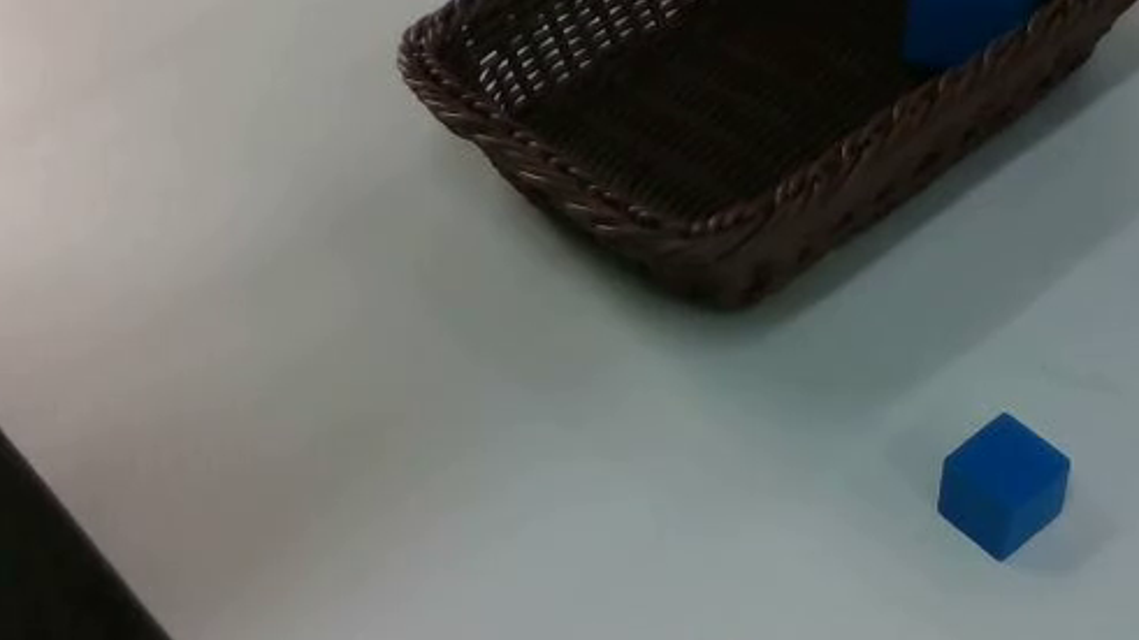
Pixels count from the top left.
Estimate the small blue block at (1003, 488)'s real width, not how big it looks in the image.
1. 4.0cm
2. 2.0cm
1

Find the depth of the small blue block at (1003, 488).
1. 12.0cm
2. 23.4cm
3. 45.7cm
3

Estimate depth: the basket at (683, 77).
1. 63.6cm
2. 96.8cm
1

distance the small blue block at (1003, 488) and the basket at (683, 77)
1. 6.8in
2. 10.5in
2

